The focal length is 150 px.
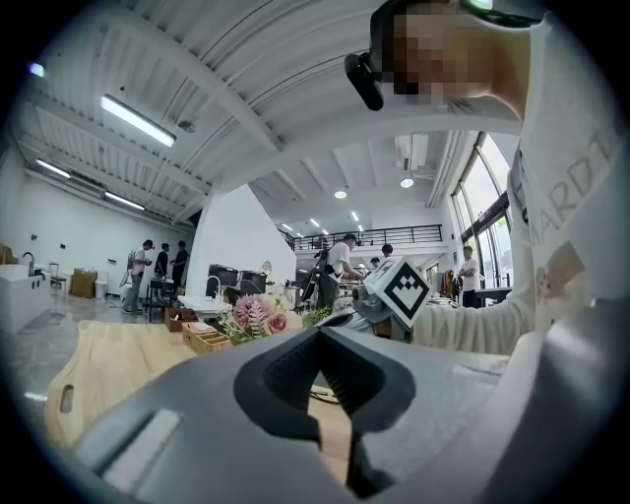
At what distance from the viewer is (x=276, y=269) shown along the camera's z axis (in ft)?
15.73

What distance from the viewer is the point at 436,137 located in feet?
10.17

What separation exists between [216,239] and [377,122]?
326.2cm

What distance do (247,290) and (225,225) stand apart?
6.060 ft

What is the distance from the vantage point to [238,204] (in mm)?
3373

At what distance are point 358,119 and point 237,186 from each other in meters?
2.08

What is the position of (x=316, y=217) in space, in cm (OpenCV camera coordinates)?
(-0.6, -185.4, 762.3)

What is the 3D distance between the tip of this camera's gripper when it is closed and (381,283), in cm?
9.0

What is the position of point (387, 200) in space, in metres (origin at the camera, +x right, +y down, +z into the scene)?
(3.319, -2.455, 6.388)

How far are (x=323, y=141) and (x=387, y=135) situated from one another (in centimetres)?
70.7

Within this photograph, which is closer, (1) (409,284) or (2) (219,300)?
(1) (409,284)

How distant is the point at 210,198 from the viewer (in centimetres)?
241.7

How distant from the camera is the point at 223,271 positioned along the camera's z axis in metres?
2.56

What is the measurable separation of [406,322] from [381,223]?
7.21 metres

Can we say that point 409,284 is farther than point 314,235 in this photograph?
No

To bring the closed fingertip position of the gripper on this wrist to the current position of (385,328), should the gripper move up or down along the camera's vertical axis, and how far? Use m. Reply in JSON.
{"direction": "down", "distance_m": 0.045}

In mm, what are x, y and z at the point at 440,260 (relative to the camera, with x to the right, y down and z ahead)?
(5670, 361, 5655)

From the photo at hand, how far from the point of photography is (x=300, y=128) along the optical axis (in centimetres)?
151.2

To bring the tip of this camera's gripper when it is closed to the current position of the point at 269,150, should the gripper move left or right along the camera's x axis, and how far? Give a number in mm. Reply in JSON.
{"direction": "left", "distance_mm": 613}

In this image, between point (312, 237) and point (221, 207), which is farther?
point (312, 237)

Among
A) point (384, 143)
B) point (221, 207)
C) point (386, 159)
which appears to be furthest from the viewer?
point (386, 159)

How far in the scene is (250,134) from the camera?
155.5cm

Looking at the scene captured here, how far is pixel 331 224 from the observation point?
763.6 cm

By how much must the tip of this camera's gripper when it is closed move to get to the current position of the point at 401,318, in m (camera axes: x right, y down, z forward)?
(0.091, 0.024, 0.043)

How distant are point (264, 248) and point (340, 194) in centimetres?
420.3

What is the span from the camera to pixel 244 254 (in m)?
3.51

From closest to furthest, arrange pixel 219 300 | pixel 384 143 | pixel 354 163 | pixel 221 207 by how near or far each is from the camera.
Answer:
pixel 219 300 → pixel 221 207 → pixel 384 143 → pixel 354 163
